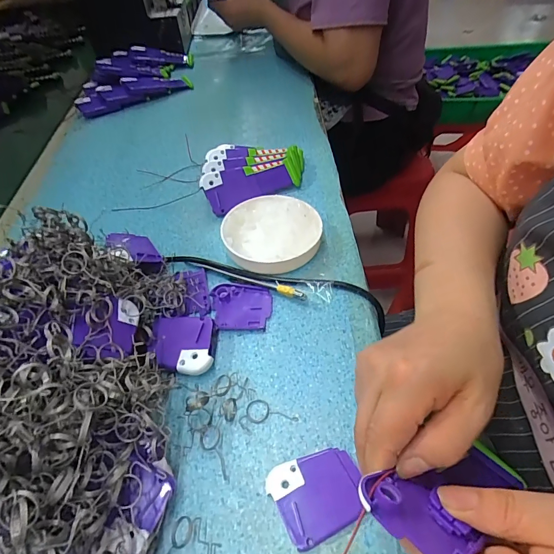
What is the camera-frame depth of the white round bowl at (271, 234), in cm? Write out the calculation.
Edges: (219, 232), (322, 232)
Real span parallel to the image plane ~ 11.3 cm
Apparent span = 322 - 219 = 103 px
Focal length ~ 380 px
Depth = focal length * real span / apparent span = 380 * 11.3 / 103 = 41.7 cm
